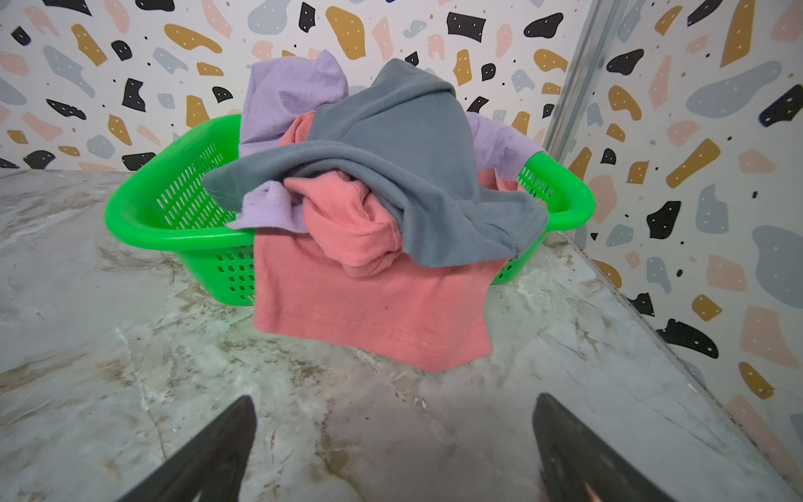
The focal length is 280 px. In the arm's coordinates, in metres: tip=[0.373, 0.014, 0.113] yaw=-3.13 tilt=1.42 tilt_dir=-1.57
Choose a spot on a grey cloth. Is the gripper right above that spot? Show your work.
Grey cloth: pixel (394, 134)
Going straight down, the gripper lands: below the image
Error right in the image ≈ -0.001 m
Error up in the image ≈ 0.202 m
Image right, in the arm's axes = (cos(yaw), sin(yaw)) = (cos(-3.13), sin(-3.13)) = (-1.000, -0.012)
Image up, in the arm's axes = (-sin(yaw), cos(yaw)) = (0.012, -1.000)
Move = error right · image right + error up · image up = -0.001 · (-1.000, -0.012) + 0.202 · (0.012, -1.000) = (0.003, -0.202) m
New position = tip + move = (0.373, 0.014) + (0.003, -0.202) = (0.376, -0.188) m
Length of the move = √(0.003² + (-0.202)²) = 0.202 m
Lined up (within 0.02 m)? 0.202 ≥ 0.02, so no
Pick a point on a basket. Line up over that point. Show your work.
Basket: pixel (163, 215)
Going straight down, the gripper lands: below the image
Error right in the image ≈ -0.178 m
Error up in the image ≈ 0.147 m
Image right, in the arm's axes = (cos(yaw), sin(yaw)) = (cos(-3.13), sin(-3.13)) = (-1.000, -0.012)
Image up, in the arm's axes = (-sin(yaw), cos(yaw)) = (0.012, -1.000)
Move = error right · image right + error up · image up = -0.178 · (-1.000, -0.012) + 0.147 · (0.012, -1.000) = (0.180, -0.145) m
New position = tip + move = (0.373, 0.014) + (0.180, -0.145) = (0.553, -0.131) m
Length of the move = √(0.180² + (-0.145)²) = 0.231 m
Lined up before the move (within 0.02 m)? 0.231 ≥ 0.02, so no
